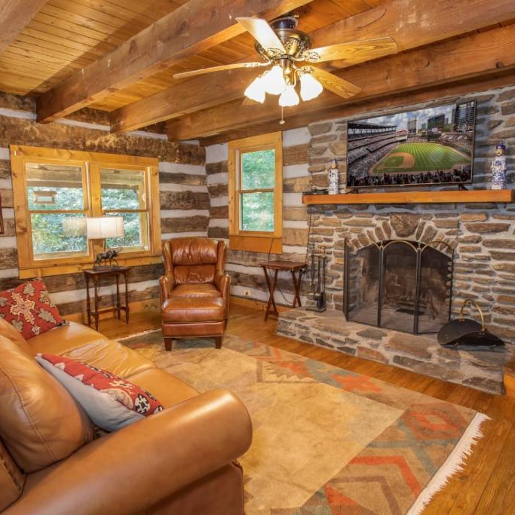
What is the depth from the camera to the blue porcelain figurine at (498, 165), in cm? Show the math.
Opposite edges: (499, 141), (498, 189)
True span parallel to the image plane: about 37.5 cm
Apparent span = sqrt((499 - 498)^2 + (189 - 141)^2) = 48 px
Focal length: about 380 px
Depth = focal length * true span / apparent span = 380 * 37.5 / 48 = 296.9 cm
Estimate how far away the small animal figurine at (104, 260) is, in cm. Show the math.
Opposite edges: (93, 264), (118, 264)
True span parallel to the image plane: about 29.5 cm
Apparent span = 118 - 93 = 25 px
Depth = focal length * true span / apparent span = 380 * 29.5 / 25 = 448.4 cm
